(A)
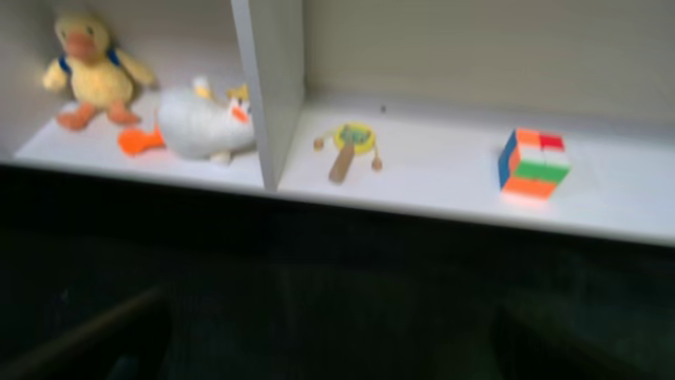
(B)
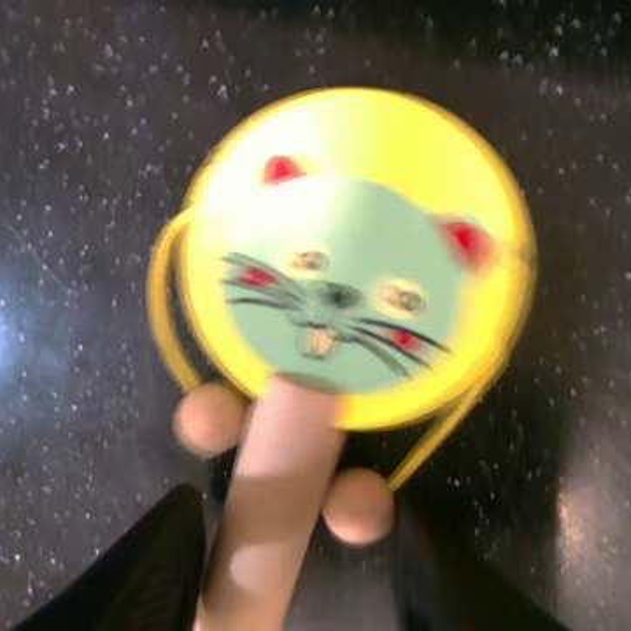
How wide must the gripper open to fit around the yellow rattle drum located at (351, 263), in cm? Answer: 5.8 centimetres
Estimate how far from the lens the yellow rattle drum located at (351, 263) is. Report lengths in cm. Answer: 8.2 centimetres
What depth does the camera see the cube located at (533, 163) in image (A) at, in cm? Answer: 35.2 centimetres
